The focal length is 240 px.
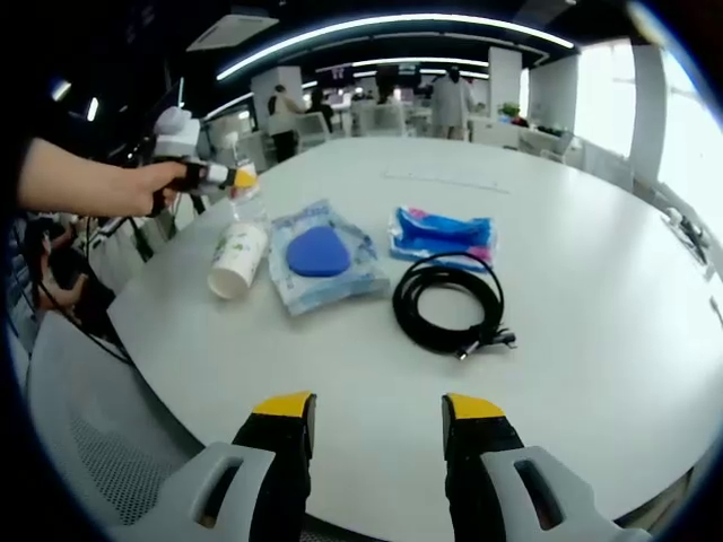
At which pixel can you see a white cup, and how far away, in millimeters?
(237, 260), 234 millimeters

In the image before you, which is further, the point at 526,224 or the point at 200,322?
the point at 526,224

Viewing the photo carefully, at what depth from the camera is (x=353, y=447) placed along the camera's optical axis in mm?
137

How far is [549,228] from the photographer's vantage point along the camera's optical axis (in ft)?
1.07

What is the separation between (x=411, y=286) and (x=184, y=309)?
0.30m

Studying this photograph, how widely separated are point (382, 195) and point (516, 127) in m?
3.14

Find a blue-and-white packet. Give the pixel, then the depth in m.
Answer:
(311, 293), 0.223 m

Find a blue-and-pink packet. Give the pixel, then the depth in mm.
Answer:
(443, 235), 290 mm

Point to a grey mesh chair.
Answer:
(102, 418)

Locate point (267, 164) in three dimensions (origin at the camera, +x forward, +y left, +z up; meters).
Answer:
(3.332, 1.761, 1.940)

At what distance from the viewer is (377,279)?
0.760 feet

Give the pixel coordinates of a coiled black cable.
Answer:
[450,299]

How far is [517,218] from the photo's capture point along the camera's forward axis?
349 mm

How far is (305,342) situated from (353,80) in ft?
12.09

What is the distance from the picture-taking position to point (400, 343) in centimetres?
20.0

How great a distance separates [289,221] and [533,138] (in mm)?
3423

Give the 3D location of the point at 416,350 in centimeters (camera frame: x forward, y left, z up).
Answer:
(19.4, -3.6, -5.9)

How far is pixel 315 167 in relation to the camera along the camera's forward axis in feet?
2.10

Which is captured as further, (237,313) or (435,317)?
(237,313)

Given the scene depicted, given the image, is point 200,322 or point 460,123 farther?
point 460,123

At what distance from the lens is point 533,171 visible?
1.893ft

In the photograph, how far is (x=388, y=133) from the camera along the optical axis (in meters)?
2.23
